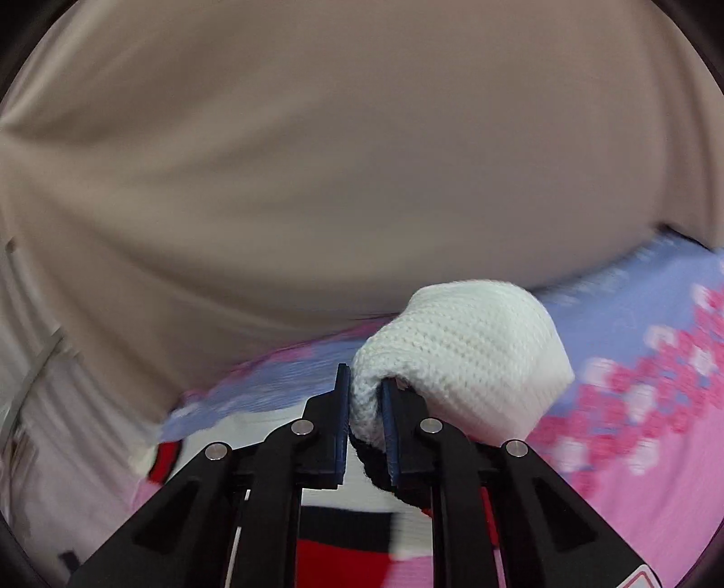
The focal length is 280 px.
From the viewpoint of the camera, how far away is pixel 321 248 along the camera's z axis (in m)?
0.344

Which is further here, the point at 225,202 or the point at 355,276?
the point at 355,276

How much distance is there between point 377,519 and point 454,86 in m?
0.420

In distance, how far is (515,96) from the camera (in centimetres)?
18.5

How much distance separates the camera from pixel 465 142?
23.3cm

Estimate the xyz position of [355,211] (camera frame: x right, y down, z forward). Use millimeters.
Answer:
(-9, -106, 306)

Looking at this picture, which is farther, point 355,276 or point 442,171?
point 355,276

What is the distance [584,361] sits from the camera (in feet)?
0.726

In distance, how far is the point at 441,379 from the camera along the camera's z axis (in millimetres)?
106

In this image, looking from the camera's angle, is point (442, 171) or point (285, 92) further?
point (442, 171)

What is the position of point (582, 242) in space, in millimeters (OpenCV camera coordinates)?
(295, -85, 286)

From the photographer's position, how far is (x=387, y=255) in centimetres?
33.9

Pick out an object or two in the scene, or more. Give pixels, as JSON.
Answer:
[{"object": "lilac strip", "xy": [634, 299]}]

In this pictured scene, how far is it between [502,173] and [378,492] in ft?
1.180

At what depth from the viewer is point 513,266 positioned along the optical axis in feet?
1.056

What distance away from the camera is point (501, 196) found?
0.888 feet

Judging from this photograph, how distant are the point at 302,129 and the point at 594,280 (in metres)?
0.388

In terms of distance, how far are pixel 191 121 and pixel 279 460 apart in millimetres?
346
